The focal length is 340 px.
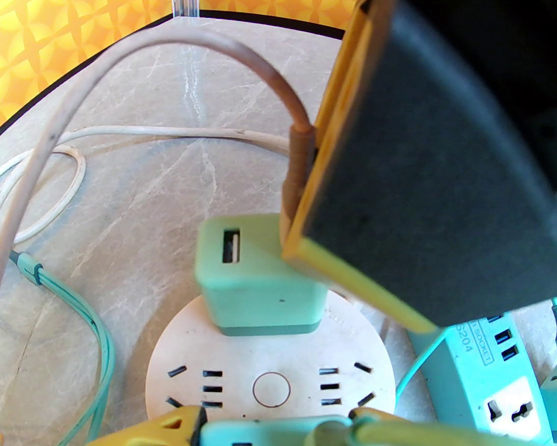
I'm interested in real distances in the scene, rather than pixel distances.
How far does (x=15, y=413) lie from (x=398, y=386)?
0.657ft

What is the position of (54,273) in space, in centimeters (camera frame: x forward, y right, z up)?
(17.3, -13.7, -2.8)

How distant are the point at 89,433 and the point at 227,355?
82 millimetres

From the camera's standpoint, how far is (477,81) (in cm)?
3.1

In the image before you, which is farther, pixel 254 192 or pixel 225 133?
pixel 225 133

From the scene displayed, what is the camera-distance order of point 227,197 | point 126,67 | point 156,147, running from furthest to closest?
point 126,67 → point 156,147 → point 227,197

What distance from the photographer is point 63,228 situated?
194mm

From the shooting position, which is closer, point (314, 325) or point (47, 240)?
point (314, 325)

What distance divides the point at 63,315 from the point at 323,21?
0.54m

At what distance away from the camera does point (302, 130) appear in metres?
0.08

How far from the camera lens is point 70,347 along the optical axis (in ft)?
0.48

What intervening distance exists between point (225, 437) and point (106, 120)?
28.6 cm

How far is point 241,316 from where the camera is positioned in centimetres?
11.2

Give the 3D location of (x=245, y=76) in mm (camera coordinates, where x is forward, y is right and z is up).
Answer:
(323, -32, 150)

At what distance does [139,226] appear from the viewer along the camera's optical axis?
0.650 feet

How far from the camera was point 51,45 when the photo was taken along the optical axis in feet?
1.02

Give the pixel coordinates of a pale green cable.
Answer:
[452,436]

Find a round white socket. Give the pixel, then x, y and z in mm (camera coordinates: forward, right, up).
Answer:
(272, 379), at (119, -2, -59)

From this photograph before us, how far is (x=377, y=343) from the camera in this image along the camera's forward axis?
0.13m
